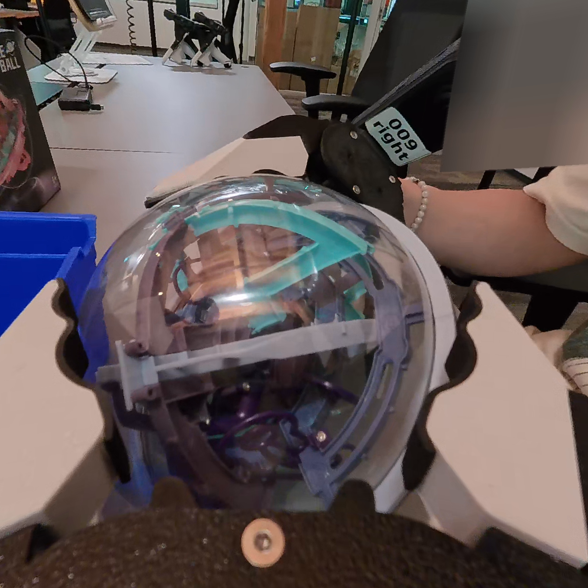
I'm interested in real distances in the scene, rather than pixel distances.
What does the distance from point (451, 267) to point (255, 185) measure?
1.188 ft

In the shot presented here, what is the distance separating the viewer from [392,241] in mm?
139

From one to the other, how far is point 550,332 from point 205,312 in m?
0.437

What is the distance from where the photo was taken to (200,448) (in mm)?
106

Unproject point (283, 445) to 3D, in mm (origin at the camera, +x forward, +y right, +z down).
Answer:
(109, -4, 48)

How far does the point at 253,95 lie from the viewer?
106.5 centimetres

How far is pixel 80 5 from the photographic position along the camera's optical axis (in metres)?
0.824

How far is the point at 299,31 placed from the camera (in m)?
4.673

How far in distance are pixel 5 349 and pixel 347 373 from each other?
0.316ft

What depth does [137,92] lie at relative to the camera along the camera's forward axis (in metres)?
0.933

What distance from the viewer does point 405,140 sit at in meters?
0.232

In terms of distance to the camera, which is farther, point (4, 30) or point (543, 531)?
point (4, 30)

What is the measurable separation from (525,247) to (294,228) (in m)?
0.385

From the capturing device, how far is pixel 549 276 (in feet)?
1.540

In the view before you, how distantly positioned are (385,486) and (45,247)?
0.219m

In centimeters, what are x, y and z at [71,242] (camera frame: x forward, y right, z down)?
(20.3, -13.5, -3.1)

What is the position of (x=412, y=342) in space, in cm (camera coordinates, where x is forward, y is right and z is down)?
(12.1, 3.9, 1.6)

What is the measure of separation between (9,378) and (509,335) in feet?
0.414

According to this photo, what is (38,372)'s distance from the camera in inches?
3.05
